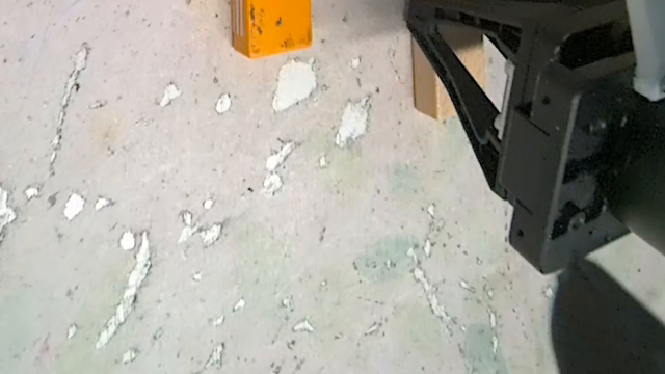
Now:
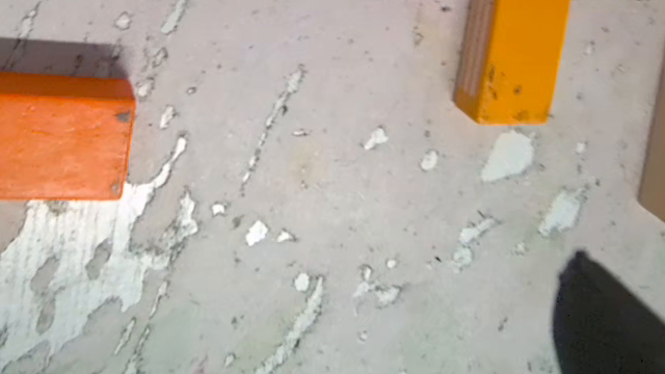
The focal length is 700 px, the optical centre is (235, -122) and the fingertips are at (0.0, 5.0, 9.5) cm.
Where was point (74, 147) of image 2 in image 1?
out of view
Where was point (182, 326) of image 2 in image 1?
[18, 311]
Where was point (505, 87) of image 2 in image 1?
[267, 22]
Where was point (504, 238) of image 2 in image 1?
[306, 157]
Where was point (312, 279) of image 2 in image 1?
[136, 236]
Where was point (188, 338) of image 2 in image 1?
[27, 320]
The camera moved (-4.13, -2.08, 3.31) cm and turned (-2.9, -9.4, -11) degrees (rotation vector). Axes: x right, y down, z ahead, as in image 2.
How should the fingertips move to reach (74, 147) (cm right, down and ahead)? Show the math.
Same point in image 1: out of view, so can't triangulate
Estimated depth ~ 18.9 cm
Right of the camera ~ -4.3 cm
Down from the camera ~ 6.8 cm
From the fingertips = (right, down, depth) - fingertips = (-4.3, 6.8, 18.9) - (0.0, 5.0, 9.5) = (-4.3, 1.8, 9.4) cm
Between the fingers? no
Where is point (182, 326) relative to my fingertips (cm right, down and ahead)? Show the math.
Same point in image 1: (18, 311)
Lens distortion: small
With the camera's turn undone = (18, 311) rotated by (2.9, 9.4, 11) degrees = (73, 211)
Disparity in y = 211 - 326 = -115 px
Pixels from centre = 211 - (-122) = 333 px
Depth = (focal length * move down - pixels from centre * move ahead) / disparity = (700 * (-2.08) - 333 * 3.31) / (-115) = (-1456 - 1102.23) / (-115) = -2558.23 / (-115) = 22.2 cm
Right of the camera ~ -1.7 cm
Down from the camera ~ 13.2 cm
From the fingertips = (right, down, depth) - fingertips = (-1.7, 13.2, 22.2) - (0.0, 5.0, 9.5) = (-1.7, 8.2, 12.7) cm
Between the fingers? no
